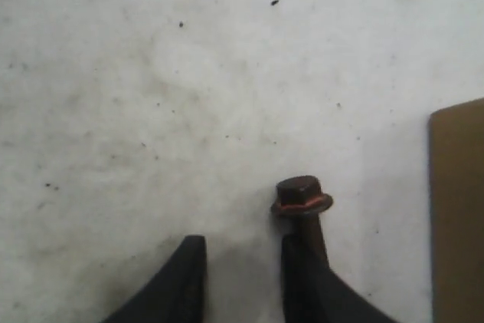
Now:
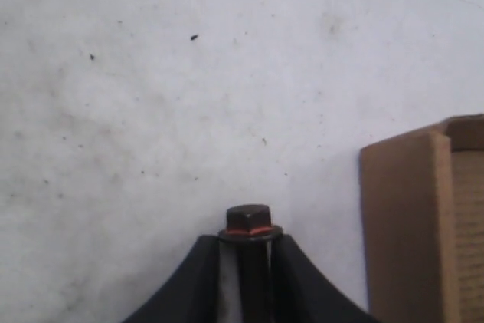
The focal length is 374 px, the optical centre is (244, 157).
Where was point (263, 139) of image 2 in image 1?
[338, 104]
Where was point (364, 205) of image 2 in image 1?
[432, 170]
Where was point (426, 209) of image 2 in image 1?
out of view
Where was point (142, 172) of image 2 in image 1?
[227, 136]
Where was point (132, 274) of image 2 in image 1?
[219, 229]
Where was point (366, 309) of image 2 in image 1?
[428, 266]
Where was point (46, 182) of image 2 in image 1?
[143, 144]
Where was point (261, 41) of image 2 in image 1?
[338, 6]
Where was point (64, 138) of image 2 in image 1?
[157, 103]
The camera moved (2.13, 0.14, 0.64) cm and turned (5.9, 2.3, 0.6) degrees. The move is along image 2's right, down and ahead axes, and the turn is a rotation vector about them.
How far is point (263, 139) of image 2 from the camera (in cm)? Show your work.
Same point in image 1: (338, 104)
Lens distortion: small
With the camera's turn undone = (338, 104) rotated by (-5.9, -2.3, -0.6) degrees = (321, 142)
Disparity in x = 321 - 263 = 58 px
Pixels from centre = 321 - 244 = 77 px
Depth = (focal length * move right - pixels from centre * move ahead) / disparity = (374 * 2.13 - 77 * 0.64) / 58 = (796.62 - 49.28) / 58 = 747.34 / 58 = 12.9 cm
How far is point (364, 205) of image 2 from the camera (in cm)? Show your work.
Same point in image 1: (432, 170)
Lens distortion: small
With the camera's turn undone = (432, 170) rotated by (-5.9, -2.3, -0.6) degrees = (415, 206)
Disparity in x = 415 - 364 = 51 px
Pixels from centre = 415 - 244 = 171 px
Depth = (focal length * move right - pixels from centre * move ahead) / disparity = (374 * 2.13 - 171 * 0.64) / 51 = (796.62 - 109.44) / 51 = 687.18 / 51 = 13.5 cm
